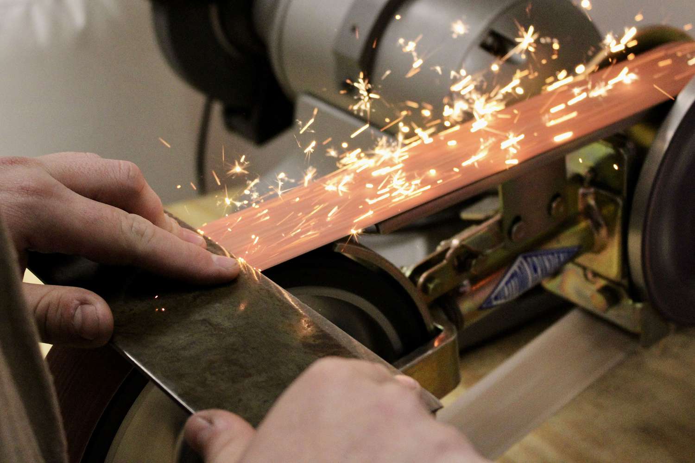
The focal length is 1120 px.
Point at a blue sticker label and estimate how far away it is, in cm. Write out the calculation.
Location: (528, 273)
Edges: (480, 306), (578, 246)
Size in pixels = √((578 - 480)² + (306 - 246)²) = 115 px
Real size ≈ 9.0 cm
Distance = focal length · real size / size in pixels = 1120 · 9.0 / 115 = 87.7 cm
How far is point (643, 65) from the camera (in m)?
0.904
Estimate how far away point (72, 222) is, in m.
0.636
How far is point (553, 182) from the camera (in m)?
0.859
